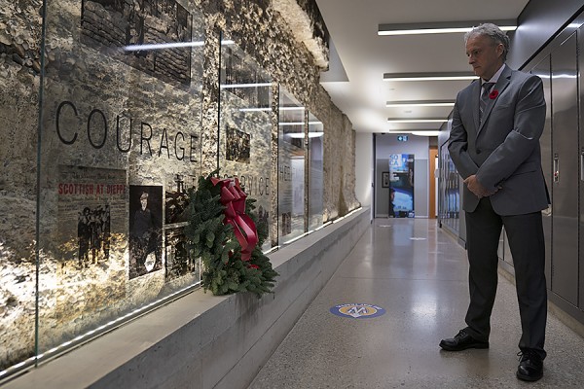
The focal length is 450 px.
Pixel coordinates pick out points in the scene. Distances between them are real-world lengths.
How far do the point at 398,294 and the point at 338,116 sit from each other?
612 centimetres

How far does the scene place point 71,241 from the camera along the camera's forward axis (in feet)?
4.66

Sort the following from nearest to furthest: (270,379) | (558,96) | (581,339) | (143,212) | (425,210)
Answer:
(143,212) → (270,379) → (581,339) → (558,96) → (425,210)

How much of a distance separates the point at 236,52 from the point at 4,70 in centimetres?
177

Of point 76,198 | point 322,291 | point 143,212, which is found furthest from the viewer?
point 322,291

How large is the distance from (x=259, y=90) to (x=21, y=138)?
216cm

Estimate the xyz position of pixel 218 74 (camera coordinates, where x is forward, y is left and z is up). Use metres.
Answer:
(2.58, 0.42, 0.69)

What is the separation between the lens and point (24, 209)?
4.18 ft

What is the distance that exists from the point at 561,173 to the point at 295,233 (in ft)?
7.66

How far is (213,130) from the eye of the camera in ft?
8.28

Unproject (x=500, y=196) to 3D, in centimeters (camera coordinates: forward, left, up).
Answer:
(231, -107, -1)

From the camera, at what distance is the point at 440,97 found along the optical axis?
870 centimetres

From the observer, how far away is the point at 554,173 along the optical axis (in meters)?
3.50

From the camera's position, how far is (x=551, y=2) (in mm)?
3623

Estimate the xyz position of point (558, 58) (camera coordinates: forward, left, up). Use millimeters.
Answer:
(3424, -2025, 1033)

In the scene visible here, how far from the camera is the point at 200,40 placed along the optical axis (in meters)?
2.34

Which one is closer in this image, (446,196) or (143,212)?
(143,212)

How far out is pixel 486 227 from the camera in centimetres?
248

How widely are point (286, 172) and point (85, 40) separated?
2814mm

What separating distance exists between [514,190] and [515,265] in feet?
1.28

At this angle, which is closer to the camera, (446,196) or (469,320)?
(469,320)

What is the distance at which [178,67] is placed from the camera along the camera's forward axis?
6.84 ft

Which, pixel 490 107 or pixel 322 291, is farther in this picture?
pixel 322 291
